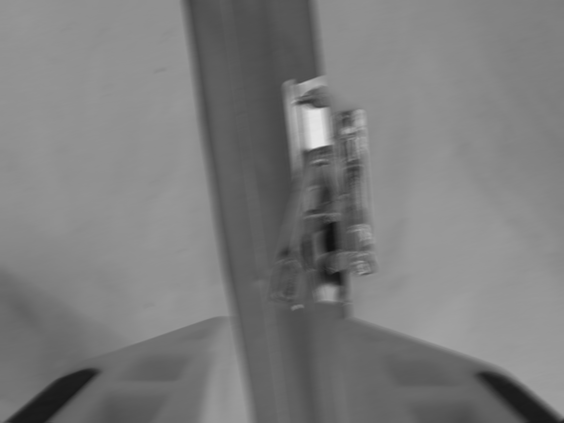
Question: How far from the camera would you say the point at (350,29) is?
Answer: 14.0 centimeters

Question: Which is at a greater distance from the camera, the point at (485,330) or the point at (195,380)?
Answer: The point at (485,330)

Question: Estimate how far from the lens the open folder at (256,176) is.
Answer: 15.4 centimeters

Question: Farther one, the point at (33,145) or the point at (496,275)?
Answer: The point at (33,145)

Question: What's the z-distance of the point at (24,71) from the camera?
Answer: 16.7 centimeters

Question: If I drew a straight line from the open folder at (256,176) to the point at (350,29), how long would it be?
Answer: 7.2 centimeters

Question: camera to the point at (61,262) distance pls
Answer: 18.0 centimeters

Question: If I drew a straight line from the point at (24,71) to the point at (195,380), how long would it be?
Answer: 18.1 centimeters

